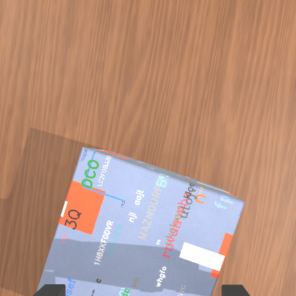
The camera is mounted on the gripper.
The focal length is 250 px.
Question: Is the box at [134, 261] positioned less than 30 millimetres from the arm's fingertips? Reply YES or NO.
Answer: YES

